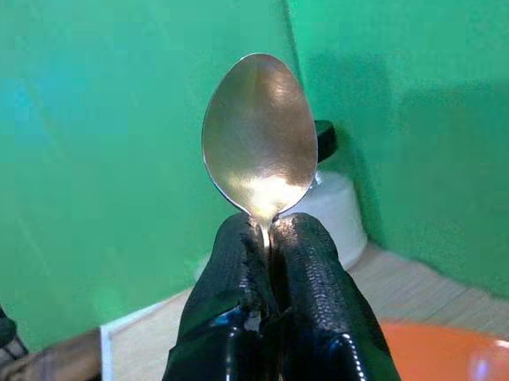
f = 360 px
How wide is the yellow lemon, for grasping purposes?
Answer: No yellow lemon in view
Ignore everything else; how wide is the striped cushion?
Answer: No striped cushion in this image
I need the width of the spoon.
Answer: 4 cm
